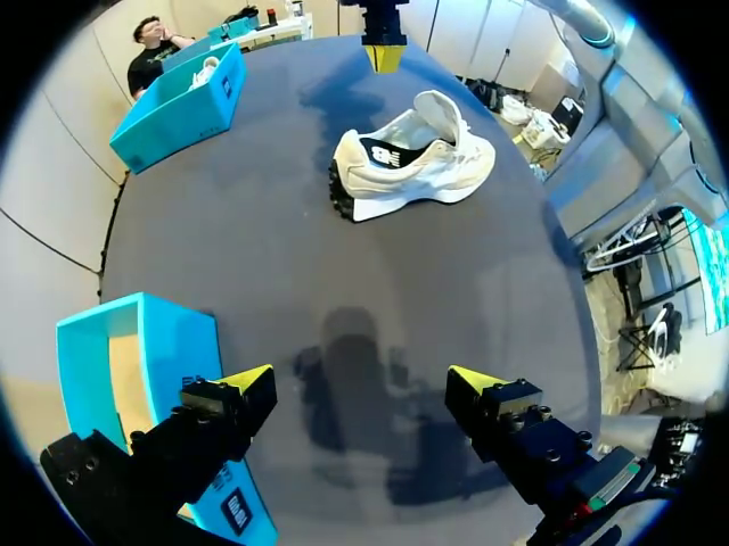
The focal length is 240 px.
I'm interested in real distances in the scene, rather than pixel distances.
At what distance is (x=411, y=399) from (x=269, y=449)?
199 mm

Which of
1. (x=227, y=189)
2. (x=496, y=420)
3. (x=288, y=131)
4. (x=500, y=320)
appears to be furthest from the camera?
(x=288, y=131)

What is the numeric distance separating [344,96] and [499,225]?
43.8cm

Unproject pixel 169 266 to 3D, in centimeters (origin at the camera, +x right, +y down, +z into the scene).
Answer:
(-31.9, -2.0, 30.4)

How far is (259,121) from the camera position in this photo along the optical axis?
1.331 ft

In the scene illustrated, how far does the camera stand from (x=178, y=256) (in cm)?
30.9

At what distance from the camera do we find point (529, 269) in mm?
328

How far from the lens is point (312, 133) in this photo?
0.391 meters

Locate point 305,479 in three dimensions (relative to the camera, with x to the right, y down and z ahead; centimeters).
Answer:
(-7.4, 26.5, 22.9)

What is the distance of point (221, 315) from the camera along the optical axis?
28.8cm

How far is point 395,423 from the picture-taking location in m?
0.259

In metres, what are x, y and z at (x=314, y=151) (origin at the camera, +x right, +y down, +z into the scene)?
(-0.083, -0.223, 0.376)

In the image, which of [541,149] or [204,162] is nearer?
[204,162]

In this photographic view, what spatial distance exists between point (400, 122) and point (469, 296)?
0.846 feet

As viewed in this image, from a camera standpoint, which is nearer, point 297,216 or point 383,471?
point 383,471

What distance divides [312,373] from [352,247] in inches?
6.80

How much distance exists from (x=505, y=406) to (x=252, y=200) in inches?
15.56

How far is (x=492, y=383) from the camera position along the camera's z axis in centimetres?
7.6

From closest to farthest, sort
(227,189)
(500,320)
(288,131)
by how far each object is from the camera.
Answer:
1. (500,320)
2. (227,189)
3. (288,131)

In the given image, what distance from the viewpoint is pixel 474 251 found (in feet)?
1.086

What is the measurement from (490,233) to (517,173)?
196mm

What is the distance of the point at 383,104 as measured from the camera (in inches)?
16.99

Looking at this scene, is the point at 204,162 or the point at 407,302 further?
the point at 204,162
